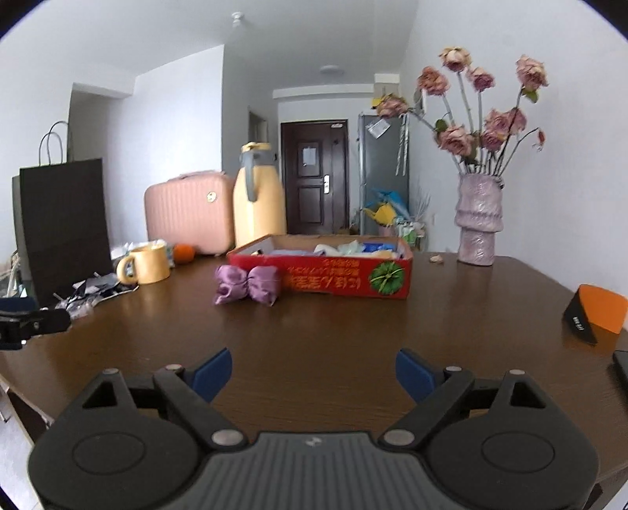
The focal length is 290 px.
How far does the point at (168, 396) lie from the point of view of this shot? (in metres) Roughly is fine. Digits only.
0.07

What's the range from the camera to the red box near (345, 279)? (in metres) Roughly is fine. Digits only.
0.48

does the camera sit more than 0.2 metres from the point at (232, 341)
yes

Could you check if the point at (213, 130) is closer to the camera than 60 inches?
no

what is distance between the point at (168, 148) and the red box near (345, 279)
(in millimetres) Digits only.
3258

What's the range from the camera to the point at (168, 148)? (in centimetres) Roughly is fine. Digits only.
278

